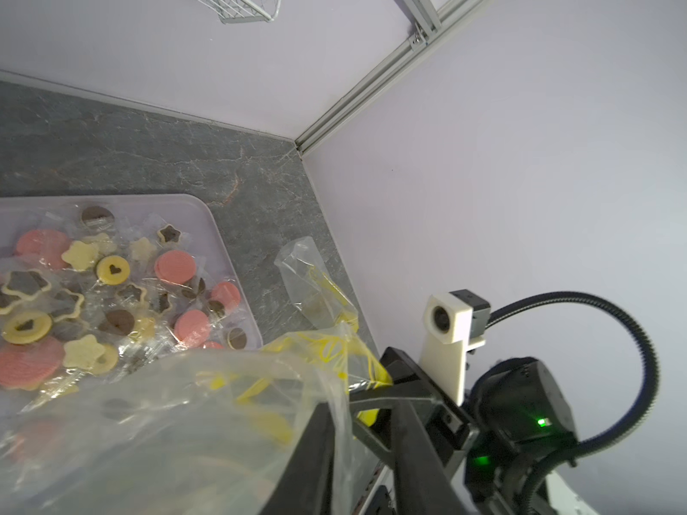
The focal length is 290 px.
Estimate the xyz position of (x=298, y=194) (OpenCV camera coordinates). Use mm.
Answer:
(-104, -140, 688)

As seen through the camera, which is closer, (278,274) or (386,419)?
(386,419)

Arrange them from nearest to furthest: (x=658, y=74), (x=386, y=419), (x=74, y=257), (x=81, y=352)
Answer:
(x=386, y=419), (x=81, y=352), (x=74, y=257), (x=658, y=74)

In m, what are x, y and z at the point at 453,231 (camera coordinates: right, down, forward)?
(0.246, -0.055, 0.633)

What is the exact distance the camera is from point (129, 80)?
43.6 centimetres

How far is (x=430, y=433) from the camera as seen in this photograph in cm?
20.3

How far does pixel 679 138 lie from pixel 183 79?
0.804 meters

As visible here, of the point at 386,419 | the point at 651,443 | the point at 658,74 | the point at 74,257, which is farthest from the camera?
the point at 651,443

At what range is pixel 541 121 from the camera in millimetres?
522

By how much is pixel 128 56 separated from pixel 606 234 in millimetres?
805

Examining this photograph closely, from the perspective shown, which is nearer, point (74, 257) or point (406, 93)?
point (74, 257)

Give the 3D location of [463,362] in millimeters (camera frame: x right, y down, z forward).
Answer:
(86, 70, 204)

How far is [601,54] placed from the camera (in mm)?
466

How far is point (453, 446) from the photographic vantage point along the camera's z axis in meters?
0.190

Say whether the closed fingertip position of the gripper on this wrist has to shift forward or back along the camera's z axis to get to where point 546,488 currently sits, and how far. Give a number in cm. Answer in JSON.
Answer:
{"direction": "forward", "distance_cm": 16.1}

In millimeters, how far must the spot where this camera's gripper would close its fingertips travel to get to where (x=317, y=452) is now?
26

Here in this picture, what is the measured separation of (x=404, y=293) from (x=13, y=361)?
62.1cm

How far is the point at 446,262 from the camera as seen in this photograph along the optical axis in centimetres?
65.0

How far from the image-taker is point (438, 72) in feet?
1.946

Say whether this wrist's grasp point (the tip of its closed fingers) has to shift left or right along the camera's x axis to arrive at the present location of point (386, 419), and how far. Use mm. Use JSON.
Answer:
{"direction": "right", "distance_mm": 25}

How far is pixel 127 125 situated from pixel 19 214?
0.190 meters

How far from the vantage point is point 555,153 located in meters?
0.520

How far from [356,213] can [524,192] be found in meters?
0.372

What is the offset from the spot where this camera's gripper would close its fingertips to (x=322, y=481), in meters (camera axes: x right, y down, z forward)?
(-0.010, -0.001, -0.028)

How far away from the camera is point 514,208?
1.862 feet
